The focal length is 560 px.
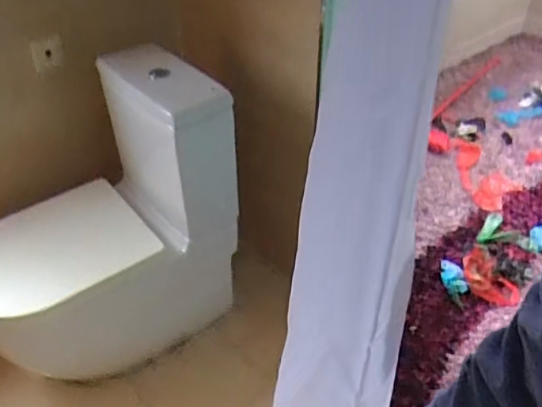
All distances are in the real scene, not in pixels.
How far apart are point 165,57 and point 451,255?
1.148 m

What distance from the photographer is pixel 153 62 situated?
1419 mm

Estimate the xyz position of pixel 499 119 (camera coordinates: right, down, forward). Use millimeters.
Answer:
(1044, -382, 2624)

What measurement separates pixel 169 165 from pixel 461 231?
114.8cm

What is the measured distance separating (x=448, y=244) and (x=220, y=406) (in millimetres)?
972

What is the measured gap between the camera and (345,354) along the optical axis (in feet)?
1.249

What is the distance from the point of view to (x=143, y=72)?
138.0cm

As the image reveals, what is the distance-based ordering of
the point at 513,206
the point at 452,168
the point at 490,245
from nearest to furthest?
the point at 490,245 < the point at 513,206 < the point at 452,168

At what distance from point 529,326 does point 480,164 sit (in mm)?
2182

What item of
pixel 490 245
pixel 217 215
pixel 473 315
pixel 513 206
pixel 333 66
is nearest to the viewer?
pixel 333 66

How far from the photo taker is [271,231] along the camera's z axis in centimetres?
165.5

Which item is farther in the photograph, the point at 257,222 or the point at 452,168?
the point at 452,168

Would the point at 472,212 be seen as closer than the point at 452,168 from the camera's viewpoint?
Yes

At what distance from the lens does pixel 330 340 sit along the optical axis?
368 mm

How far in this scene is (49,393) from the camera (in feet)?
5.001

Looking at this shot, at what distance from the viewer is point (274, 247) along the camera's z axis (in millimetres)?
1667

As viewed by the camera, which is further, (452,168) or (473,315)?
(452,168)

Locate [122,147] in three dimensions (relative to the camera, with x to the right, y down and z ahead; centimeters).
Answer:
(-41.8, -15.7, 155.8)

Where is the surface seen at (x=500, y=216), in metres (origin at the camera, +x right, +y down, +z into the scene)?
(0.837, 0.048, 2.097)

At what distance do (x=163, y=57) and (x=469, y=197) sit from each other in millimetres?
1375

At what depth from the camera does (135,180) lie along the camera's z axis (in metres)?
1.591

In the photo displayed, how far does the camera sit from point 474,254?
1.903 m

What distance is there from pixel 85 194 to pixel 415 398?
3.489 feet
